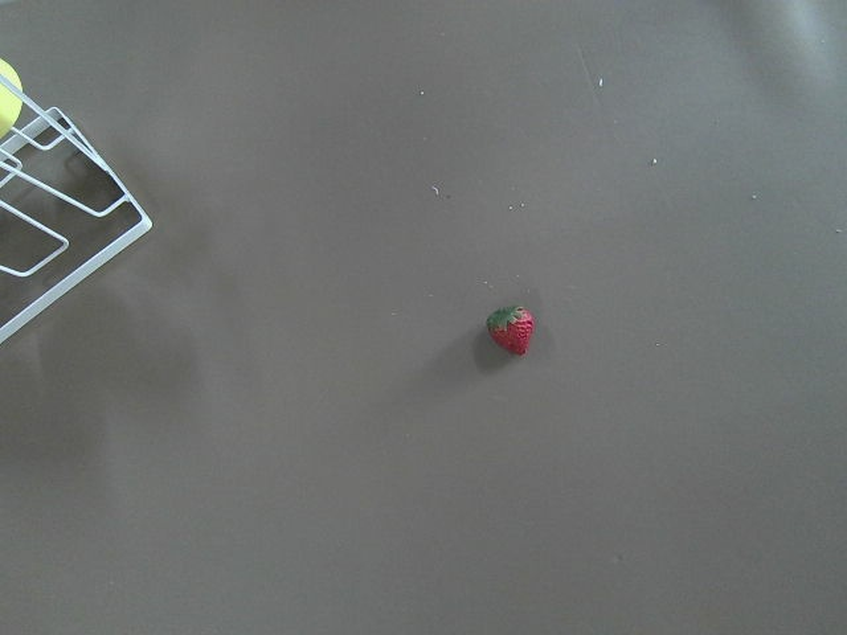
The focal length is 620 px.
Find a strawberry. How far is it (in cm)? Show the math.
Pixel: (510, 324)
Opposite edges: (487, 320), (531, 335)
Span in pixels = sqrt((531 - 487)^2 + (335 - 320)^2) = 46 px
Real span ≈ 3.3 cm
Distance from the camera = focal length * real span / span in pixels = 620 * 3.3 / 46 = 44.5 cm
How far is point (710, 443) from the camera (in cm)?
44.3
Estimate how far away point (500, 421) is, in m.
0.448
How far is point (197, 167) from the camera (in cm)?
49.4
